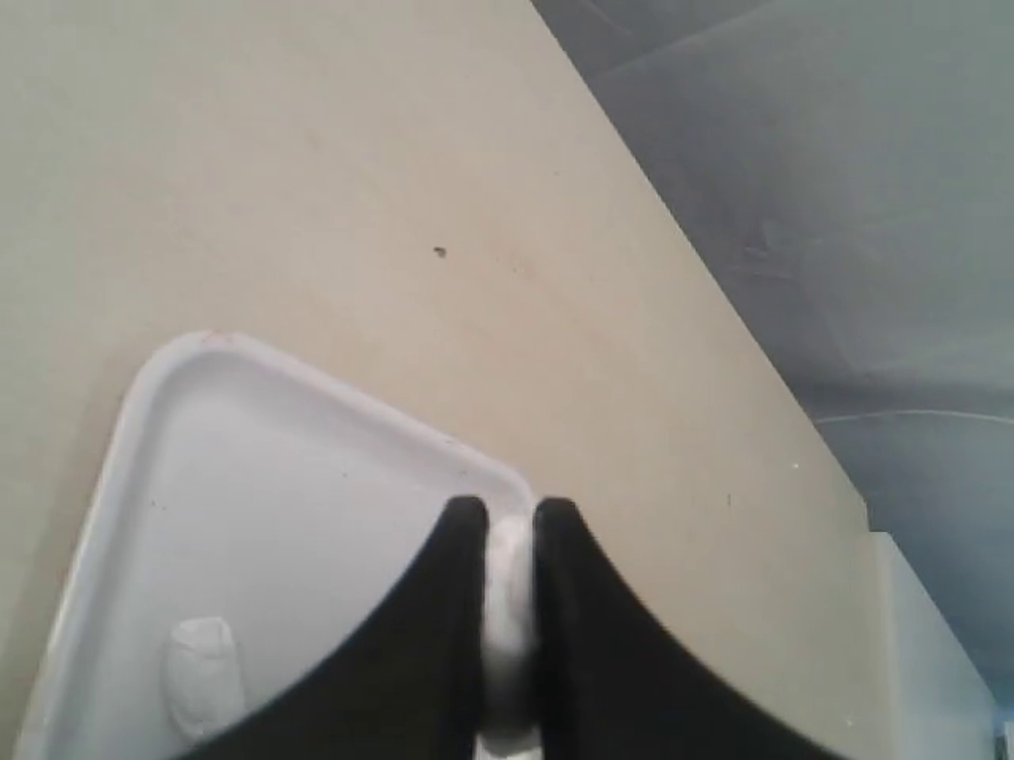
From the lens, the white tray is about 229 mm away.
